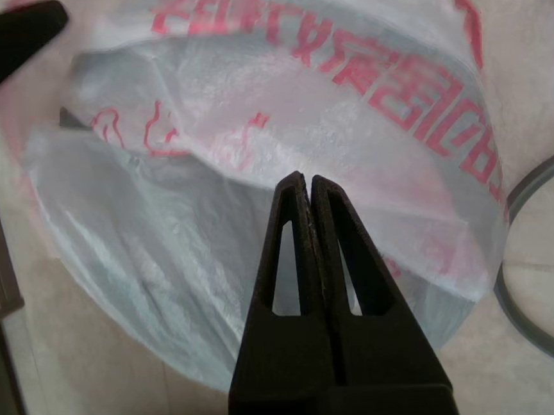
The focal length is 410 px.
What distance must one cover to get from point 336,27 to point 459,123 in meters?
0.06

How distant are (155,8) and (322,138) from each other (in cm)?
9.1

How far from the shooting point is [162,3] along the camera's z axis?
17.3cm

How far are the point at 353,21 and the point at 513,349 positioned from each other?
0.46 meters

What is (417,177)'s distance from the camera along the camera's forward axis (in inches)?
6.01

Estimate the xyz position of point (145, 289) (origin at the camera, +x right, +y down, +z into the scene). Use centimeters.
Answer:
(-7.7, 4.8, 24.1)

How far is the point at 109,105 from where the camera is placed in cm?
19.6

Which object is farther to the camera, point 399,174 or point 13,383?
point 13,383

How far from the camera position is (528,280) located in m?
0.44

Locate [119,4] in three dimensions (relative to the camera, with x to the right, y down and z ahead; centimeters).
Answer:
(-6.9, -8.8, 17.8)

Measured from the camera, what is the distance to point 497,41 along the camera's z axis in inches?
14.95

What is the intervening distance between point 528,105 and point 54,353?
33.36 inches

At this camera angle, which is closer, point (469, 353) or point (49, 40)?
point (49, 40)

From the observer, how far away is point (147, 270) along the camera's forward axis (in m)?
0.24

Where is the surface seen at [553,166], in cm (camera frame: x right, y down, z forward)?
(26.6, -4.0, 39.2)

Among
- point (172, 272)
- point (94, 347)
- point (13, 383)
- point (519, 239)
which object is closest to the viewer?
point (172, 272)

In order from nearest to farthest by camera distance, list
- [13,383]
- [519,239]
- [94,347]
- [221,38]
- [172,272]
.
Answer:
1. [221,38]
2. [172,272]
3. [519,239]
4. [94,347]
5. [13,383]

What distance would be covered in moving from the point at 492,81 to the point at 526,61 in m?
0.03

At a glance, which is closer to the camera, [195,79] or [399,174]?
[399,174]

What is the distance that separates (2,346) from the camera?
0.79 meters

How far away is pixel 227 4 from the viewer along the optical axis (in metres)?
0.17

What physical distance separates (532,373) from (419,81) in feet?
1.51

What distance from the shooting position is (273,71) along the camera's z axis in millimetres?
169
